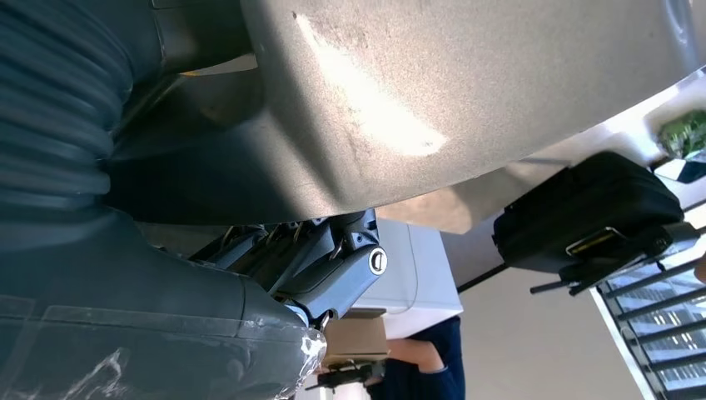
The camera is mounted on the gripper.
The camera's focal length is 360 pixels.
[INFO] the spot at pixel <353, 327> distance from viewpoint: 112.8 centimetres
